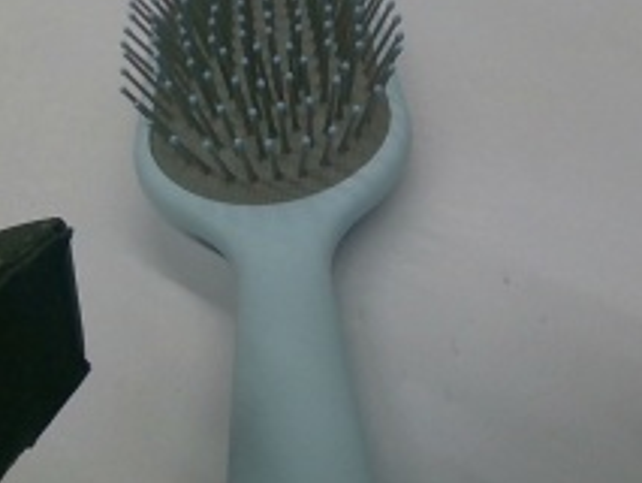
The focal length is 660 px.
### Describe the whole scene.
A pale blue hairbrush lies bristles-up on a plain, whitish surface, with its head toward the top of the picture and its handle running out of the bottom. A dark, angular shape, probably part of the gripper, juts in from the left edge.

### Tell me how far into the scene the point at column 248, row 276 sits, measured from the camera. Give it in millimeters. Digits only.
139

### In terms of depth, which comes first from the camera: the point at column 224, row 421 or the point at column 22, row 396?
point at column 22, row 396

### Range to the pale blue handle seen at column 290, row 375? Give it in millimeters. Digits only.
121

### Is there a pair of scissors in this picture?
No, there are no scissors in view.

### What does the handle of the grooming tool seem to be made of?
Smooth plastic

